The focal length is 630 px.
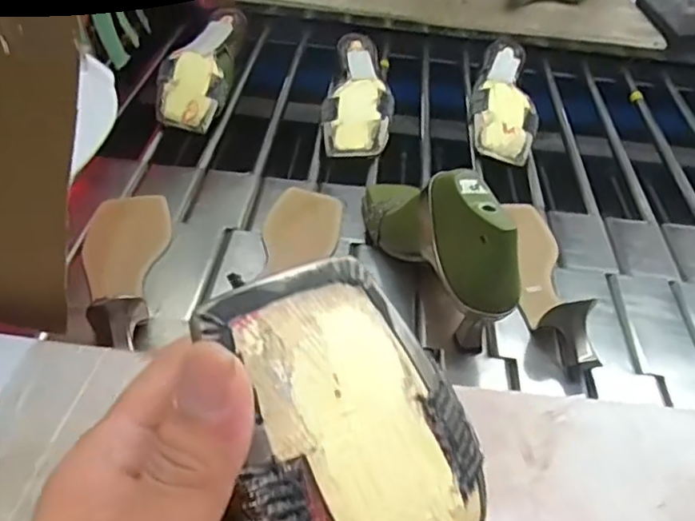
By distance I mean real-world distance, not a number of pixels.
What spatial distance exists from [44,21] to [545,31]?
2.605 feet

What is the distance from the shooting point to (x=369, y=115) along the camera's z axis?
74.7cm

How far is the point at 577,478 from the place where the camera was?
40.0 cm

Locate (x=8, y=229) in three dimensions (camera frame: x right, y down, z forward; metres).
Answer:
(-0.229, -0.021, 0.424)

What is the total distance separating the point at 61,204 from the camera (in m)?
0.419

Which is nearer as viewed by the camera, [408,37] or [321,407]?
[321,407]

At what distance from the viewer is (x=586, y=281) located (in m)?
0.621

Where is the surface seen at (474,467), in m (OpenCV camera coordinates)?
(0.043, 0.070, 0.213)

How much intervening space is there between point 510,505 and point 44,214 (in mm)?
352

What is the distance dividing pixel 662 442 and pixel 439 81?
909 mm

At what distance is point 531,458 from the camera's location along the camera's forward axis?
408 mm

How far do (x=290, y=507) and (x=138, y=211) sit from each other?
51.2cm

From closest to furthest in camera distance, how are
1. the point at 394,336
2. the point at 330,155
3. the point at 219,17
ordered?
the point at 394,336 → the point at 330,155 → the point at 219,17

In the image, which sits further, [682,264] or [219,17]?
[219,17]

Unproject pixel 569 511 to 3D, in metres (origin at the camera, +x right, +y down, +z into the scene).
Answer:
(0.136, 0.153, 0.384)

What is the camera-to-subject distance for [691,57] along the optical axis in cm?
104.1

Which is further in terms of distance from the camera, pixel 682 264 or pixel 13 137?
pixel 682 264

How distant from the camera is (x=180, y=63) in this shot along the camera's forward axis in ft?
2.514

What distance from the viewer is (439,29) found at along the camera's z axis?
1.023 metres

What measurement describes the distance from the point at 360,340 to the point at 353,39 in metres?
0.734

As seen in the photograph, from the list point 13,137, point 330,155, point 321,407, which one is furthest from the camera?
point 330,155

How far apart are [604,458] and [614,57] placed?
2.615 ft

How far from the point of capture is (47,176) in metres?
0.409
